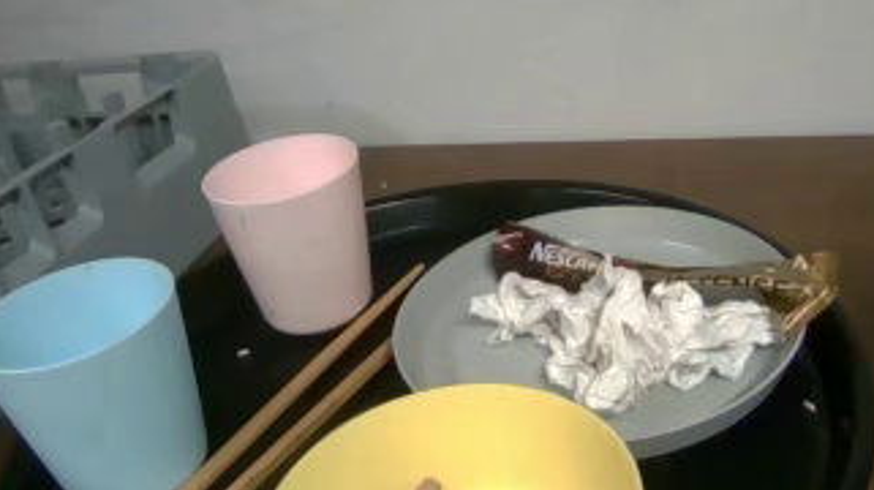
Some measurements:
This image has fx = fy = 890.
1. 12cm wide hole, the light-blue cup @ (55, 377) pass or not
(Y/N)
Y
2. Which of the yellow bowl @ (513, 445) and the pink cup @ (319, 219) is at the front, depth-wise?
The yellow bowl
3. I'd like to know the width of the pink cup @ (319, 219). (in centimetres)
6.4cm
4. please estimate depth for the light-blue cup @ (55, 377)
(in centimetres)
30.5cm
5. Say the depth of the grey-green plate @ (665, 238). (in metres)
0.466m
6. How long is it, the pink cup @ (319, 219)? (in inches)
4.0in
